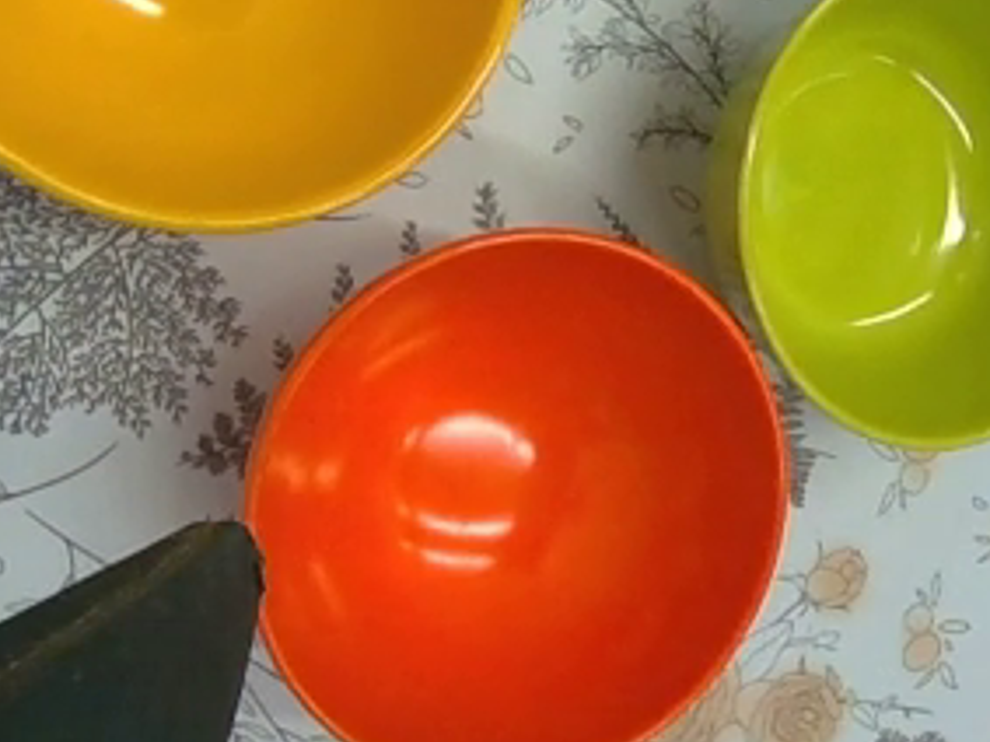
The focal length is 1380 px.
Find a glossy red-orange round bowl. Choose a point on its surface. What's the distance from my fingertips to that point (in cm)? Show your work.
Where the fingertips would meet: at (652, 560), depth ~ 14.9 cm
Glossy red-orange round bowl: at (519, 467), depth ~ 30.4 cm
Ahead = object depth - fingertip depth = 30.4 - 14.9 = 15.5 cm
Right of the fingertips ~ -3.1 cm
Down from the fingertips ~ -0.2 cm
Total distance = sqrt(ahead**2 + right**2 + down**2) = sqrt(15.5**2 + (-3.1)**2 + (-0.2)**2) = 15.8 cm
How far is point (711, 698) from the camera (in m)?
0.361
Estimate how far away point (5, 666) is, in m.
0.100
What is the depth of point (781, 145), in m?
0.332
